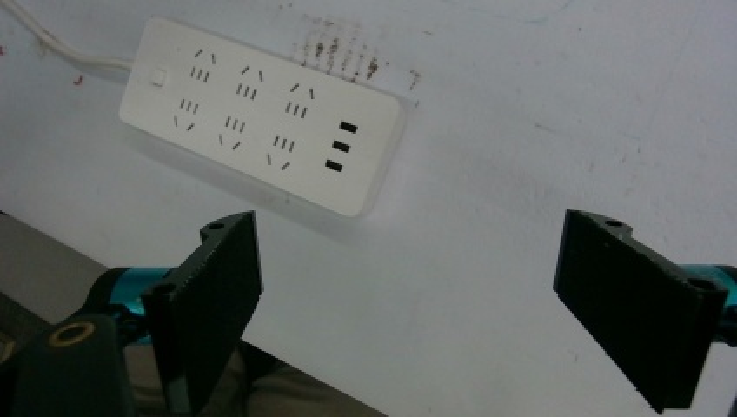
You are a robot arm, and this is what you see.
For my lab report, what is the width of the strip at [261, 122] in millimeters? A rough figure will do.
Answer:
86
